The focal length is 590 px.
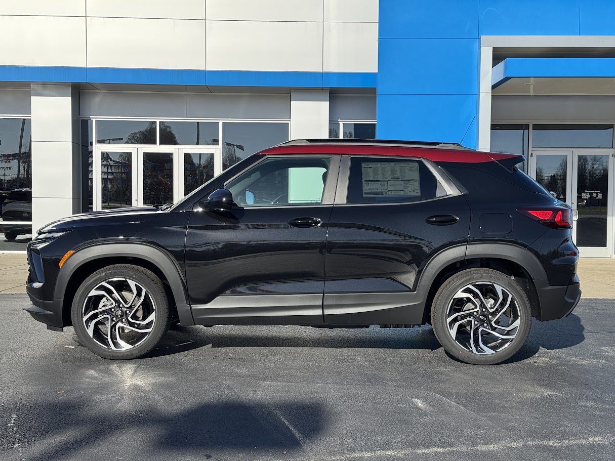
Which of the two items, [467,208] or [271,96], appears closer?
[467,208]

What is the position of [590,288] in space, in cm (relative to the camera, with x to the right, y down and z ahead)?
(449, 92, 932)

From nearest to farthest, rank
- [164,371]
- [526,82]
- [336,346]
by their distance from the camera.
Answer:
1. [164,371]
2. [336,346]
3. [526,82]

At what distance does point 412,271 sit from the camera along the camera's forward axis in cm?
468

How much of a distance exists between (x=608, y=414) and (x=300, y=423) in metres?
1.97

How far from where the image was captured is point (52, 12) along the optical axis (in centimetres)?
1252

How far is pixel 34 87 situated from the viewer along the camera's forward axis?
42.4 ft

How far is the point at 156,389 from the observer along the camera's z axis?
416 cm

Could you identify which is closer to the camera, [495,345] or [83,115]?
[495,345]

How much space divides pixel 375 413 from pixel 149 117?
1116cm

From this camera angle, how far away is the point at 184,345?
544cm

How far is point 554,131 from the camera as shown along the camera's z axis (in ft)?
46.3

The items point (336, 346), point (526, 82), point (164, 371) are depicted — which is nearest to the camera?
point (164, 371)

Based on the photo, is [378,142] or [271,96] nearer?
[378,142]

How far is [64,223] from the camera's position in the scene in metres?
4.86

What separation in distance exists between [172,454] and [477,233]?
2842 millimetres

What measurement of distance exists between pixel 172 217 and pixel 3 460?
2.21 meters

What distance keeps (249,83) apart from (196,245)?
8.68 m

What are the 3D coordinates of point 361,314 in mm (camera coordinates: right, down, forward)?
(427, 668, 4672)

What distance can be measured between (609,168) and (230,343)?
11907 millimetres

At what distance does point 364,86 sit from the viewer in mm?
12602

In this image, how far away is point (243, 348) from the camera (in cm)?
538

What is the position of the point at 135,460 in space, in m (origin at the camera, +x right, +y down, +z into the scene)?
(-0.89, 1.18, 3.03)
